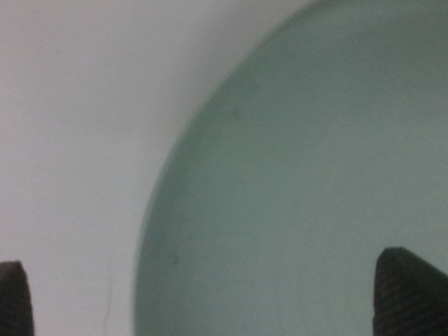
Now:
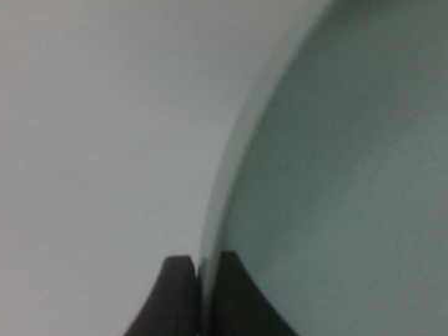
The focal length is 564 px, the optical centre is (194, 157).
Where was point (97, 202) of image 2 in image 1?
out of view
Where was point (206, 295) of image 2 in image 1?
on the gripper
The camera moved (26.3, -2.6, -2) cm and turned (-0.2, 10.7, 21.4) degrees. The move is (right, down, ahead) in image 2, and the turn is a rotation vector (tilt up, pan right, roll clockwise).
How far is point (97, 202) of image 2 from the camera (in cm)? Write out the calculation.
In image 1: out of view, so can't triangulate
Depth ≈ 23.8 cm
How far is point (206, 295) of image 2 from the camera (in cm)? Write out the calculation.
In image 1: it moves with the camera, so can't triangulate
Depth ≈ 10.9 cm
